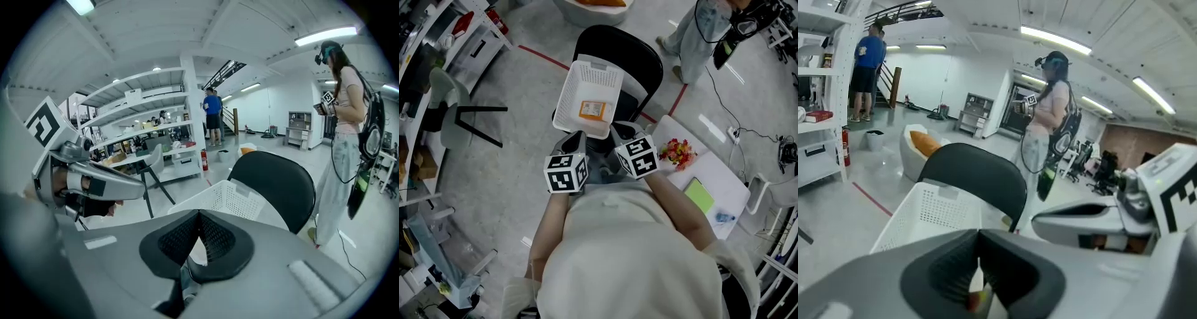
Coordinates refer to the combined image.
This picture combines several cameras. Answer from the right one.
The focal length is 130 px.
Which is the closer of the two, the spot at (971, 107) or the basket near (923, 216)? Looks like the basket near (923, 216).
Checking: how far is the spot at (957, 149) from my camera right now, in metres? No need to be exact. Looks like 0.53 metres.
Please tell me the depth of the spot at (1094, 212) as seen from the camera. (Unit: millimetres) I'd estimate 147 millimetres.
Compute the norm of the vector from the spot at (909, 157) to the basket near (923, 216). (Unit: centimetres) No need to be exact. It comes to 89 centimetres.
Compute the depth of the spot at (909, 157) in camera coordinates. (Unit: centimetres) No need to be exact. It's about 115 centimetres away.
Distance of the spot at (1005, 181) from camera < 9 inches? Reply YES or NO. NO
